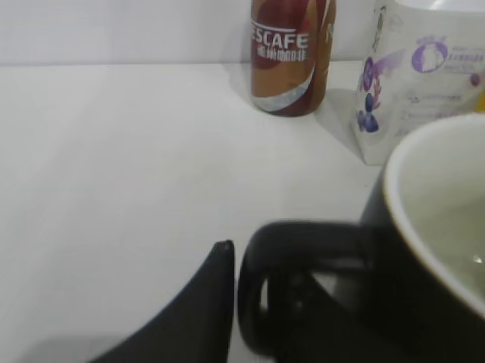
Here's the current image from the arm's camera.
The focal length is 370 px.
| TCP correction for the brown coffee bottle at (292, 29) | 3 centimetres to the right; 7 centimetres up |
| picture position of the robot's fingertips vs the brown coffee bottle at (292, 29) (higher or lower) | lower |
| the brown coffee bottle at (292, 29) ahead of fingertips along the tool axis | 15 centimetres |
